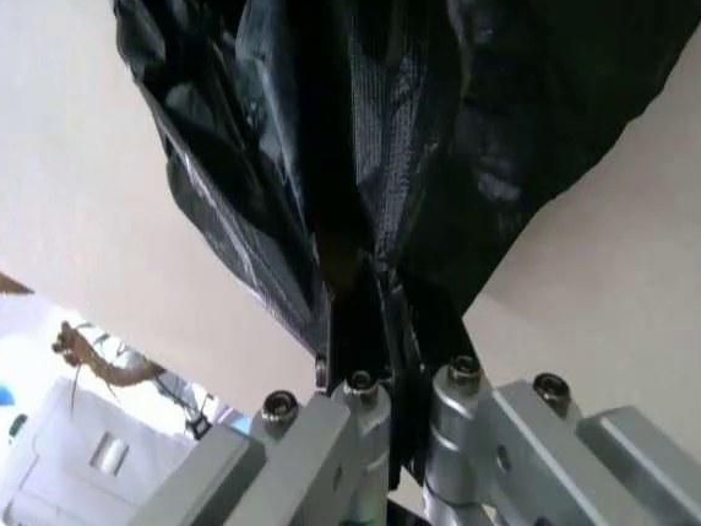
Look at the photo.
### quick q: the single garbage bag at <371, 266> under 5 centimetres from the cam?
No.

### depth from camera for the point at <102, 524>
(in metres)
0.987

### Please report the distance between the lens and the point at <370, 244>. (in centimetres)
12.2

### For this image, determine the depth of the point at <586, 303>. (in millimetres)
370

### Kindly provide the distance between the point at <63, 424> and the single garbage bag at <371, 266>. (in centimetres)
125.6

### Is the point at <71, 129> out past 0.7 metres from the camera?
No.

